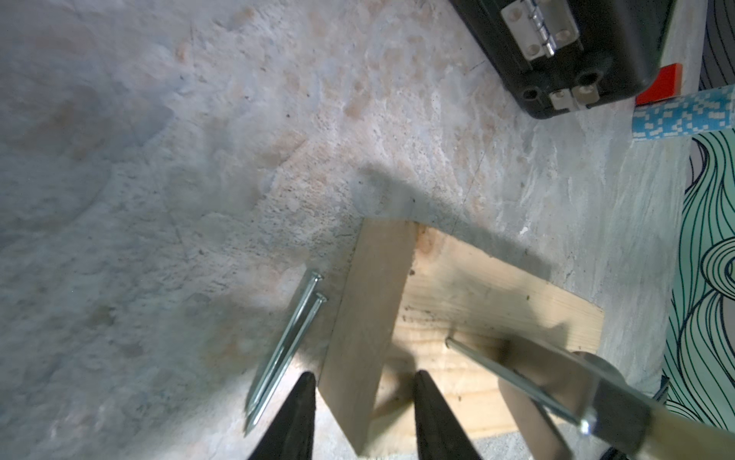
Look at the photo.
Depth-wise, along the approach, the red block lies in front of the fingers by 26.9 centimetres.
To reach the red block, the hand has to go right.
